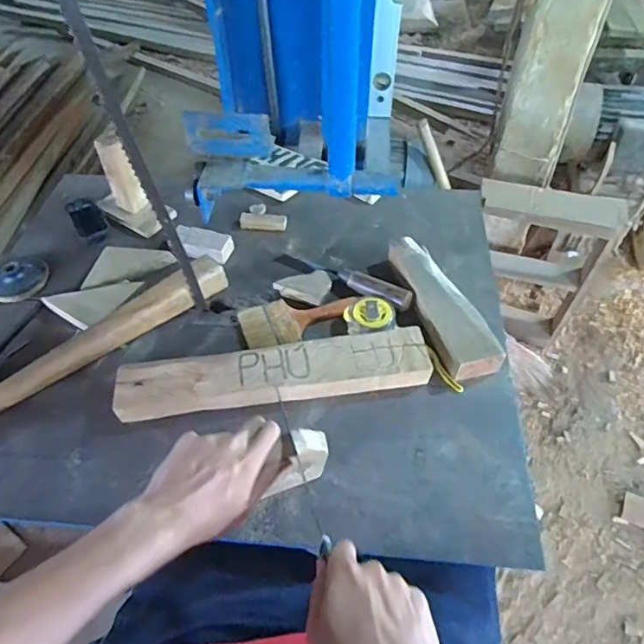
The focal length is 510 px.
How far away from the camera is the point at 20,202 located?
66.50 inches

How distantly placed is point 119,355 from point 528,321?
1.30 meters

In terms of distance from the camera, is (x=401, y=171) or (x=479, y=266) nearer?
(x=479, y=266)

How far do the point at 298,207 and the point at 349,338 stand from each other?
12.83 inches

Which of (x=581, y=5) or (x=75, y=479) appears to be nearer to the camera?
(x=75, y=479)

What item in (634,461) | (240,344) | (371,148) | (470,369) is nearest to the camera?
(470,369)

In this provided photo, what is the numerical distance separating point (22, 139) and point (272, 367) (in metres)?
1.60

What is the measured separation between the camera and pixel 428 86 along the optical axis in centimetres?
259.7

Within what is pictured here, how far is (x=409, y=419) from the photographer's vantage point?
0.64 meters

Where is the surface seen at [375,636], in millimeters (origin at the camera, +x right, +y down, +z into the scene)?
(35, 207, 338)

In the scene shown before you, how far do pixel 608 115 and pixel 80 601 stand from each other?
1587mm

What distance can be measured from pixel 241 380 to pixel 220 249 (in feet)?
0.84

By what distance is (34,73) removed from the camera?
1807mm

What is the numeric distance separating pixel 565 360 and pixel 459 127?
1310 millimetres

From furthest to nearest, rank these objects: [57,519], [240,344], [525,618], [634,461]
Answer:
[634,461] > [525,618] > [240,344] > [57,519]

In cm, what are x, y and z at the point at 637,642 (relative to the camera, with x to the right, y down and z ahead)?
(70.0, 71.2, 114.9)

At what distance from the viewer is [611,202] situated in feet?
4.02

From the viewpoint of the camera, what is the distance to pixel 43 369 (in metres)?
0.65

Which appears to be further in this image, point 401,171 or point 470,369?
point 401,171

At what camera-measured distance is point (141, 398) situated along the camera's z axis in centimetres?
62.4

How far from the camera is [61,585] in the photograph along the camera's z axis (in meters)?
0.36

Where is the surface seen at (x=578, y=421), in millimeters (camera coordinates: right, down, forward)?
(745, 290, 1492)

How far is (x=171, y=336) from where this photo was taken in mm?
721
